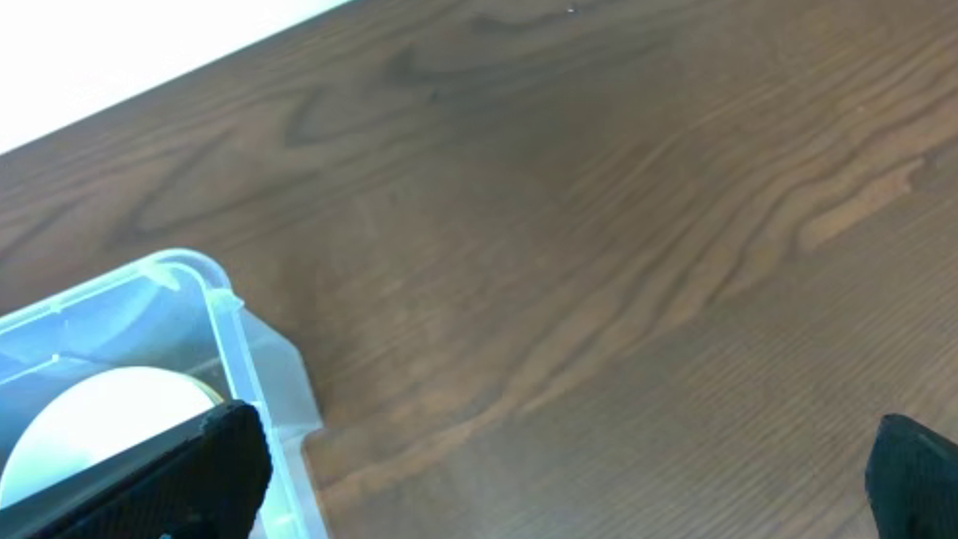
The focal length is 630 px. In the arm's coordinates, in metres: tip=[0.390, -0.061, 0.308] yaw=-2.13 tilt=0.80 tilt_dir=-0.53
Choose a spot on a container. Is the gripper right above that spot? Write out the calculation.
Container: pixel (158, 315)
Spot straight below the gripper: (572, 472)
Offset right in the image: about -0.215 m
Offset up in the image: about 0.074 m
Image right, in the arm's axes = (cos(yaw), sin(yaw)) = (cos(-2.13), sin(-2.13)) = (-0.531, -0.848)
Image up, in the arm's axes = (-sin(yaw), cos(yaw)) = (0.848, -0.531)
Move = offset right * image right + offset up * image up = -0.215 * (-0.531, -0.848) + 0.074 * (0.848, -0.531) = (0.177, 0.143) m
Target = tip + move = (0.390, -0.061) + (0.177, 0.143) = (0.567, 0.082) m
Distance to move = sqrt(0.177^2 + 0.143^2) = 0.228 m
Lined up (within 0.02 m)? 0.228 >= 0.02, so no
